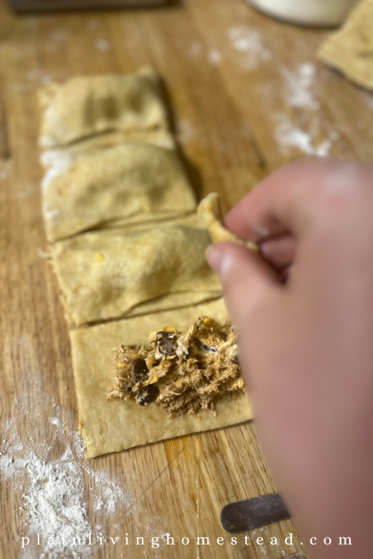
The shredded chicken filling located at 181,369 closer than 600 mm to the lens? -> yes
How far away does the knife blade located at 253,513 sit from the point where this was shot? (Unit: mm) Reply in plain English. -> I'd estimate 295 mm.
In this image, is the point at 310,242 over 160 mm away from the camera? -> yes
